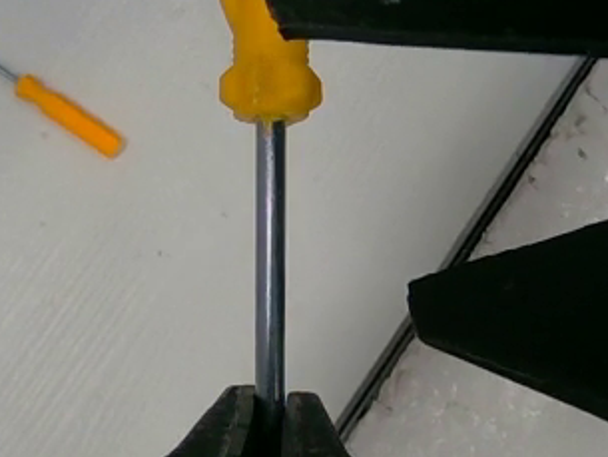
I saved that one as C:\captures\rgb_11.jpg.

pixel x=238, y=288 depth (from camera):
37.5 centimetres
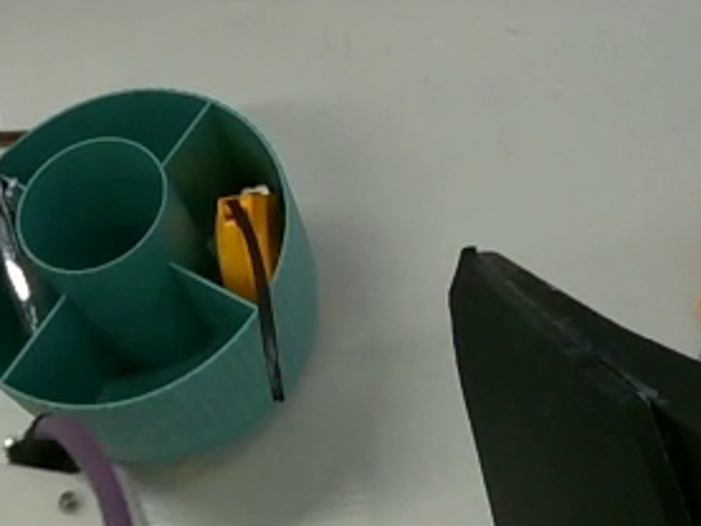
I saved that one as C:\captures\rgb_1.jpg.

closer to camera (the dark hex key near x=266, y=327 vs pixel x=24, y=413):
the dark hex key near x=266, y=327
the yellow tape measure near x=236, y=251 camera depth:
39.0 centimetres
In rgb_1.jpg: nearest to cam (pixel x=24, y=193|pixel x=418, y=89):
pixel x=24, y=193
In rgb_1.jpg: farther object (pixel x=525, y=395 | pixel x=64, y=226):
pixel x=64, y=226
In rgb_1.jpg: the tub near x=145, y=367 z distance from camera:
43.5 centimetres
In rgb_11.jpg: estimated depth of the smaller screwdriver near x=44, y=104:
34.7 centimetres
